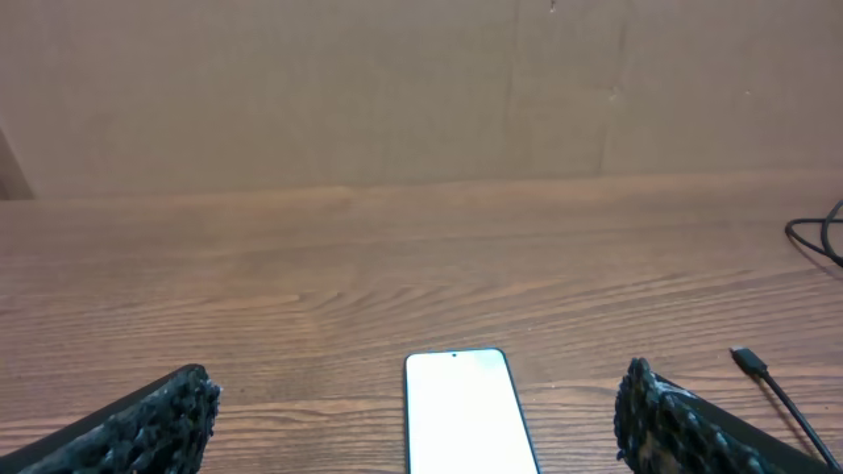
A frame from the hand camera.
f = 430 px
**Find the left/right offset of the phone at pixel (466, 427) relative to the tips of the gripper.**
The lateral shift required before the jaws line up with the phone at pixel (466, 427) is 0.029 metres to the right.

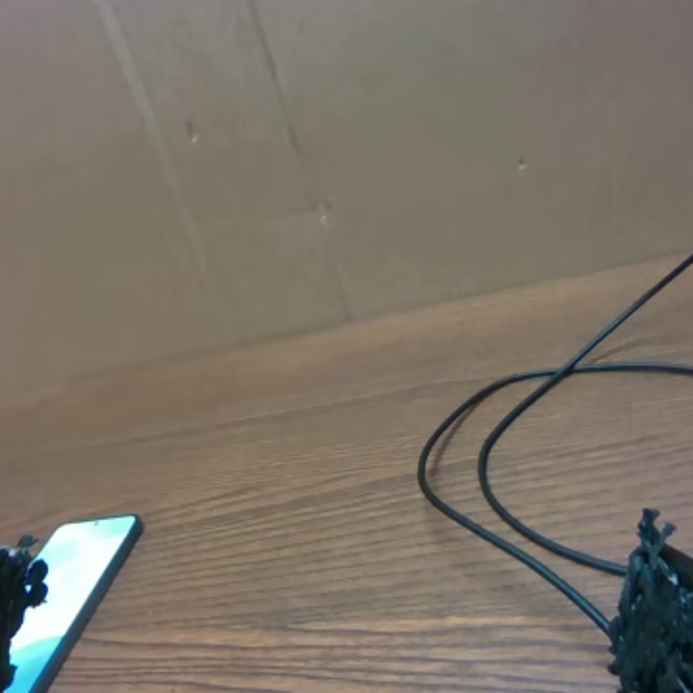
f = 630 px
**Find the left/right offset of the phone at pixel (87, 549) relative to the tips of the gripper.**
The lateral shift required before the jaws line up with the phone at pixel (87, 549) is 0.170 metres to the left.

